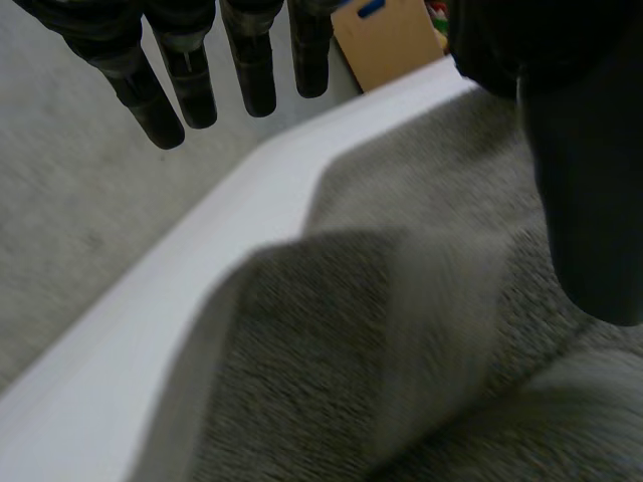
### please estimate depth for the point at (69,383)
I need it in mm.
409 mm

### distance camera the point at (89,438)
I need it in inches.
11.9 in

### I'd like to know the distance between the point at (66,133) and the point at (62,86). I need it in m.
0.076 m

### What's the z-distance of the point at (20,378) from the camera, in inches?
20.2 in

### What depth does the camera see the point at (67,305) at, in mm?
572 mm

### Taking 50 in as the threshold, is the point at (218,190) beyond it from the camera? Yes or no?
no

